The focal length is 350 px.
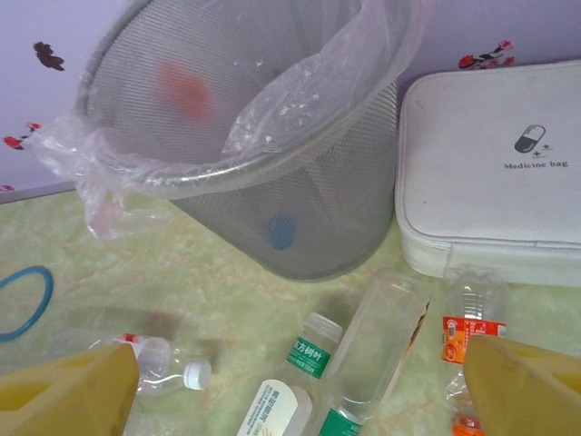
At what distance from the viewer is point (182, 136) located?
378 mm

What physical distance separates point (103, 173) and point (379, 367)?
1.004 feet

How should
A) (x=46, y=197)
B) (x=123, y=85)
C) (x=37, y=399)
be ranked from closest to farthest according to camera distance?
(x=37, y=399) → (x=123, y=85) → (x=46, y=197)

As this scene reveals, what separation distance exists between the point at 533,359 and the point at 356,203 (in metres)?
0.232

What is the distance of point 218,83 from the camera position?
37.8 centimetres

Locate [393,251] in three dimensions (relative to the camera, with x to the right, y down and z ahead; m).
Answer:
(0.125, 0.040, 0.438)

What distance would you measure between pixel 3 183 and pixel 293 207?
753 mm

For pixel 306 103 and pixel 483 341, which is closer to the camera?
pixel 483 341

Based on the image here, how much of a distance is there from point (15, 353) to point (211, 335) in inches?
12.91

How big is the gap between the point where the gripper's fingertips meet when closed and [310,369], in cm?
28.8

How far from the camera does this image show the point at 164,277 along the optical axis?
51.7cm

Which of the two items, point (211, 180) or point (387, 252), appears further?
point (387, 252)

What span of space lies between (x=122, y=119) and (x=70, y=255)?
1.245 feet

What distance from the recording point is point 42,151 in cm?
21.8

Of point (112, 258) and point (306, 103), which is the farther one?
point (112, 258)

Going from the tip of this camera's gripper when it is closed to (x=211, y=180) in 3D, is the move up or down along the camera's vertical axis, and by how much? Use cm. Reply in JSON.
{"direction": "up", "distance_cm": 5.8}

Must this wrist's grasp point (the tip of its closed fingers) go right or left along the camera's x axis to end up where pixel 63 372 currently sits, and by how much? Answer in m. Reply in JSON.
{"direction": "left", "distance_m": 0.050}

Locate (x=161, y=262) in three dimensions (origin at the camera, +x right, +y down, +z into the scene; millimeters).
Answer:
(-199, 65, 532)

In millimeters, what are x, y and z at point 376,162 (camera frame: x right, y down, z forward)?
(67, -46, 287)

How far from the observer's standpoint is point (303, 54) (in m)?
0.396

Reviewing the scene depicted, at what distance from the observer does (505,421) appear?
0.252 feet

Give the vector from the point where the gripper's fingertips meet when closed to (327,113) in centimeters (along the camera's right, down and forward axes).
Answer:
(1.6, -9.1, 9.0)

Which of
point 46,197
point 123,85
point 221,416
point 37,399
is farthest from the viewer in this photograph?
point 46,197

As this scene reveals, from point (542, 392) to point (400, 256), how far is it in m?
0.379

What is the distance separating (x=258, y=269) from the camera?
0.480m

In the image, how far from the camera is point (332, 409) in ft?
1.104

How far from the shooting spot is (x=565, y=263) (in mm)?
315
